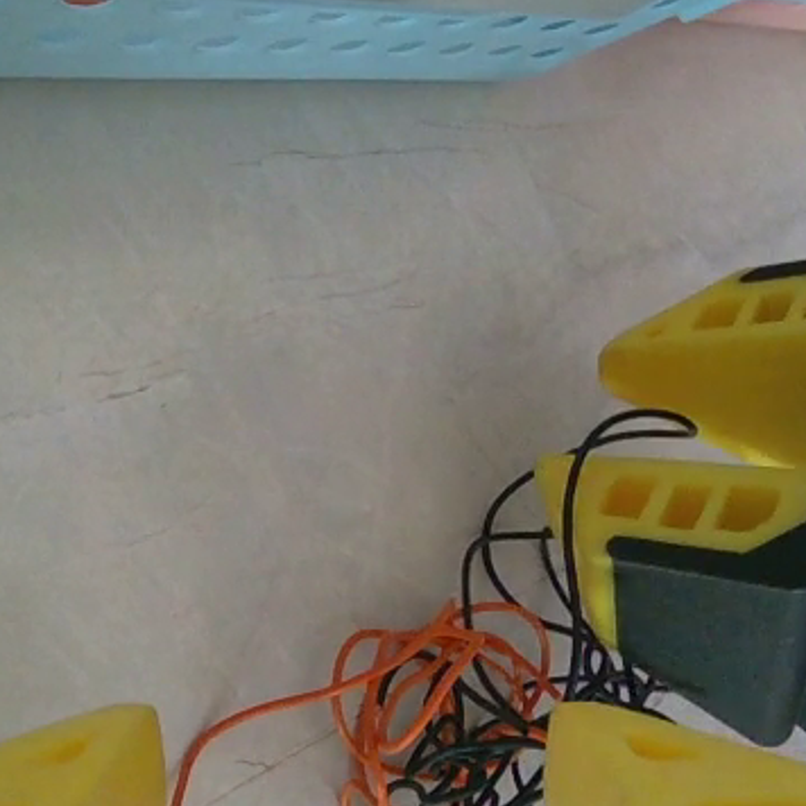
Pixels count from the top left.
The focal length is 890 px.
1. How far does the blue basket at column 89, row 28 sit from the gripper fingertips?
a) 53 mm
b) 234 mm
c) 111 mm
c
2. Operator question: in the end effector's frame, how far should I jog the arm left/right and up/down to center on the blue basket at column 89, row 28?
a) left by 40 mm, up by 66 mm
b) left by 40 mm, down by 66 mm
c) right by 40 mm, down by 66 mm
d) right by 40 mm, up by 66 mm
a
